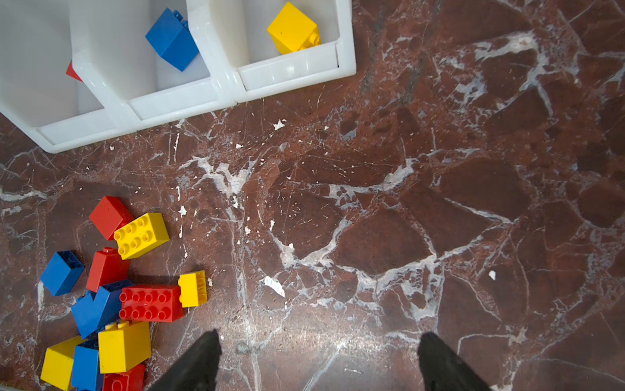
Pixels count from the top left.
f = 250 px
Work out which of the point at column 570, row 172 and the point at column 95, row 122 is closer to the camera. The point at column 570, row 172.
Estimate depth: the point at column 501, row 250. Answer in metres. 0.219m.
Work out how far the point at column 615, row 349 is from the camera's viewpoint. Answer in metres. 0.196m.
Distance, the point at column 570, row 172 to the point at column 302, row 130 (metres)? 0.242m.
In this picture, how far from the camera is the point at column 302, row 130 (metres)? 0.267m.
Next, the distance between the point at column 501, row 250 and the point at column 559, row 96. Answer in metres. 0.136m.
